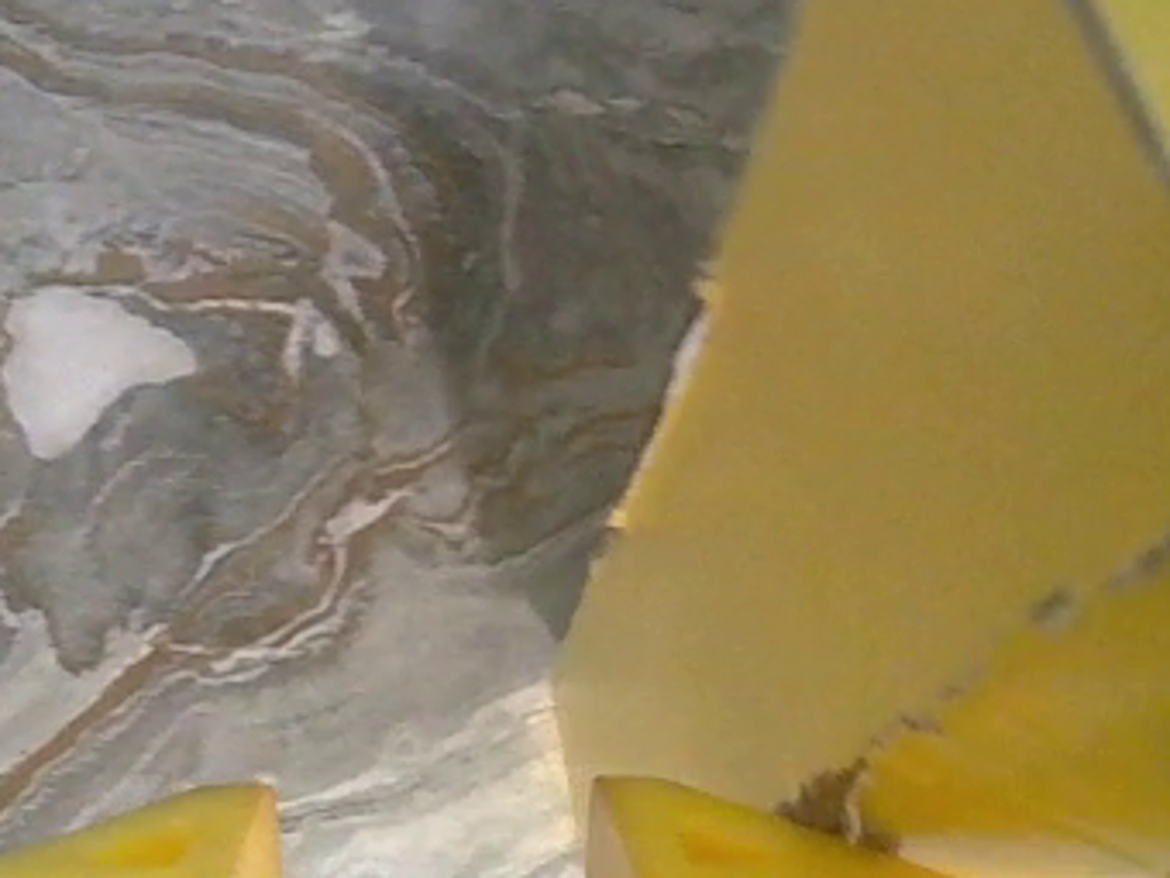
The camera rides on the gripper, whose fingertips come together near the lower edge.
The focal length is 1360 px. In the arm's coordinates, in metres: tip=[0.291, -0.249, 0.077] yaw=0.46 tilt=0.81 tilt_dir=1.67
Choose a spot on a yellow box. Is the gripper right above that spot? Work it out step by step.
Yellow box: pixel (1047, 552)
Going straight down, the gripper lands at: (231, 824)
Error right in the picture: about 0.009 m
Error up in the picture: about 0.014 m
Picture right, in the arm's axes = (cos(yaw), sin(yaw)) = (cos(0.46), sin(0.46)) = (0.896, 0.444)
Picture up, in the arm's axes = (-sin(yaw), cos(yaw)) = (-0.444, 0.896)
Move = error right * picture right + error up * picture up = 0.009 * (0.896, 0.444) + 0.014 * (-0.444, 0.896) = (0.002, 0.017) m
New position = tip + move = (0.291, -0.249) + (0.002, 0.017) = (0.293, -0.232) m
Length of the move = sqrt(0.002^2 + 0.017^2) = 0.017 m
Lined up (within 0.02 m)? 0.017 < 0.02, so yes
